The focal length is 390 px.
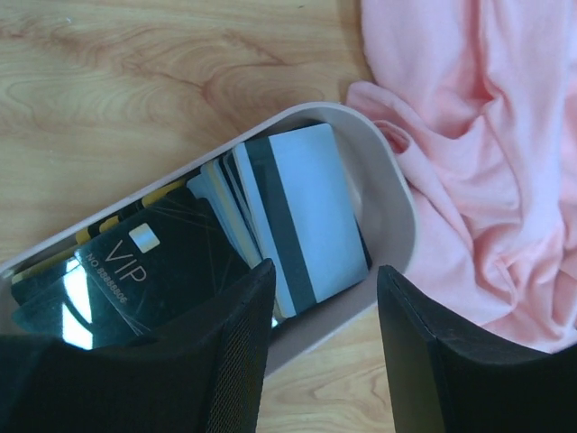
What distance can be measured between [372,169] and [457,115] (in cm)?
5.6

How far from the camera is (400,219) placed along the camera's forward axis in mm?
191

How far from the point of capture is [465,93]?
0.202 m

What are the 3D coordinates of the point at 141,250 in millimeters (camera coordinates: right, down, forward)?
(-63, 15, 174)

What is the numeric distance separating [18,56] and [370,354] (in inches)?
9.22

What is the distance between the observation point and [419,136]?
0.615 feet

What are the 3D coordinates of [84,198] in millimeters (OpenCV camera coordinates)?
(-94, -8, 191)

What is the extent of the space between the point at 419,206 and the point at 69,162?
170 mm

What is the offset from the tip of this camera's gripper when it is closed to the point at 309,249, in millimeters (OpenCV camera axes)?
(-4, -4, 45)

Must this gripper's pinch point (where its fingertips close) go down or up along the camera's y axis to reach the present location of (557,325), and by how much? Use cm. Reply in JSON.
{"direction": "down", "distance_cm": 4.4}

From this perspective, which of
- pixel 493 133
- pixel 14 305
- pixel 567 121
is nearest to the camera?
pixel 14 305

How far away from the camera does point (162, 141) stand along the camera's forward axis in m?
0.195

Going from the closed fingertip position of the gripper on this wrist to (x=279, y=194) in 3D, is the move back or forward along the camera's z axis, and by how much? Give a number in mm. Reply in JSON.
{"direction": "forward", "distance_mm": 37}

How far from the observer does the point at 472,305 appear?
0.216 meters

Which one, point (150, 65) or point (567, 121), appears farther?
point (567, 121)

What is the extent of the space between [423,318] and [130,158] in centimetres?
15.8

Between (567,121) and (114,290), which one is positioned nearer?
(114,290)

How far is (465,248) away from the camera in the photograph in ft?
0.701

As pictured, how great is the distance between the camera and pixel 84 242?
0.554 ft

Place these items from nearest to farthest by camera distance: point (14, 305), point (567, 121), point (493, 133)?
point (14, 305), point (493, 133), point (567, 121)

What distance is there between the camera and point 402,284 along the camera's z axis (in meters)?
0.115

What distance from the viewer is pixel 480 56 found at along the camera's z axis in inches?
7.63

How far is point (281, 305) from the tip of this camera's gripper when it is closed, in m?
0.048

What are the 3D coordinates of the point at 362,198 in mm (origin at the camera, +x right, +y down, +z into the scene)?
(41, -10, 211)

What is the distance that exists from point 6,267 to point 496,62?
0.781ft

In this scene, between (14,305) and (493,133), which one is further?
(493,133)

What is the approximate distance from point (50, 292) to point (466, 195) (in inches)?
7.86
